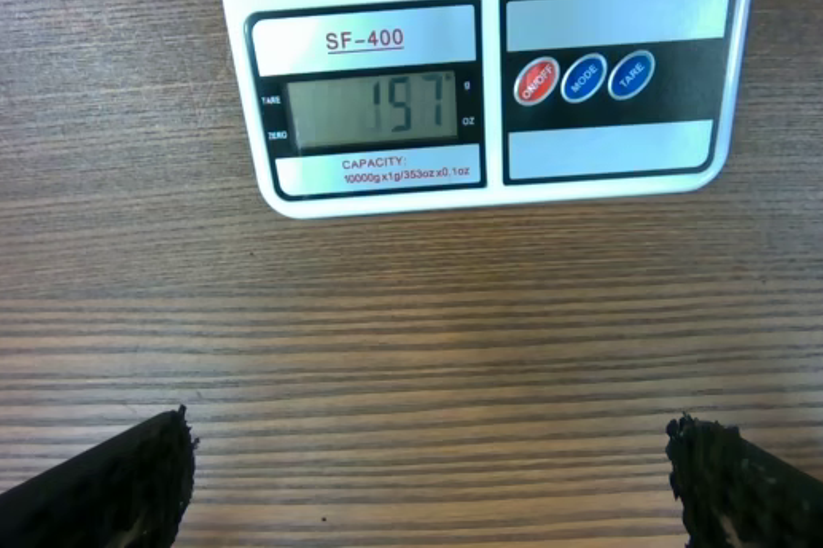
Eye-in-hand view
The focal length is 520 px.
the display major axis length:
0.050 m
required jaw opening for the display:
0.020 m
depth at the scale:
0.156 m
